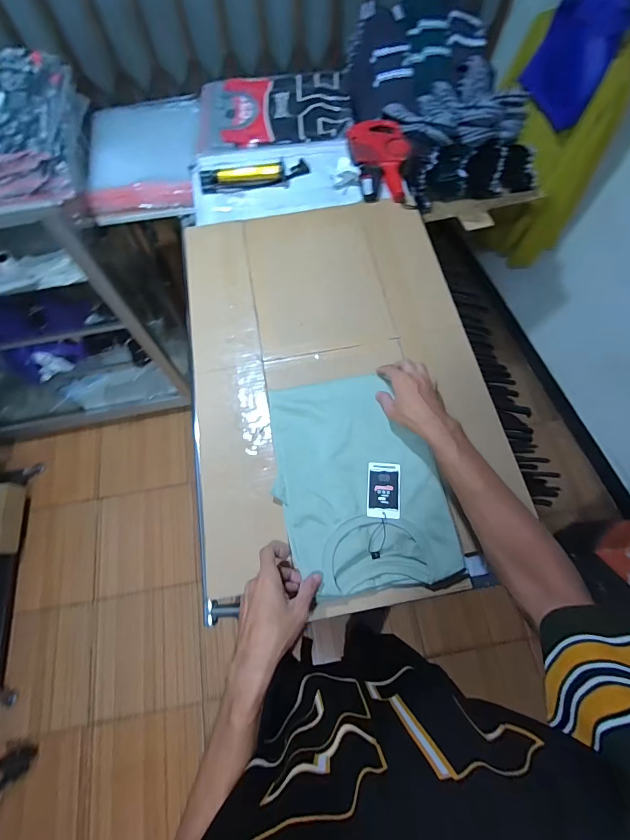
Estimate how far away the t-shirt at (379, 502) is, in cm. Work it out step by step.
Opposite edges: (328, 381), (390, 589)
Physical span ~ 34.5 cm
Span in the image = sqrt((390 - 328)**2 + (589 - 381)**2) = 217 px
Focal length ~ 370 px
Depth = focal length * physical span / span in the image = 370 * 34.5 / 217 = 58.8 cm
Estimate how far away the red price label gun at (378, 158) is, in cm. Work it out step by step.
Opposite edges: (375, 119), (375, 200)
Physical span ~ 18.1 cm
Span in the image = 200 - 119 = 81 px
Depth = focal length * physical span / span in the image = 370 * 18.1 / 81 = 82.7 cm
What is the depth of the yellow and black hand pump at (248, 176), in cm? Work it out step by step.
Opposite edges: (200, 182), (310, 170)
Physical span ~ 25.0 cm
Span in the image = sqrt((310 - 200)**2 + (182 - 170)**2) = 111 px
Depth = focal length * physical span / span in the image = 370 * 25.0 / 111 = 83.3 cm
